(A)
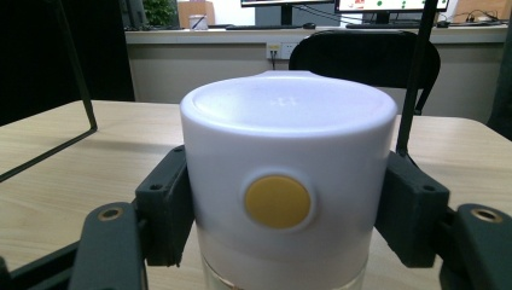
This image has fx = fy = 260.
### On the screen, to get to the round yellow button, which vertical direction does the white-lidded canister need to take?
down

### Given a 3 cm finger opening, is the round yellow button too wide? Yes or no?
no

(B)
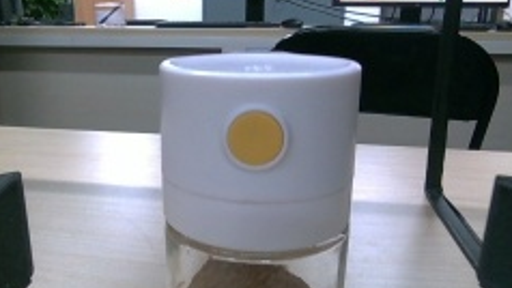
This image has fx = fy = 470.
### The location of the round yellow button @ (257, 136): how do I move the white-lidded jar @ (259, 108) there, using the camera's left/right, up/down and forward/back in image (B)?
0.0 cm left, then 0.7 cm down, then 0.2 cm forward

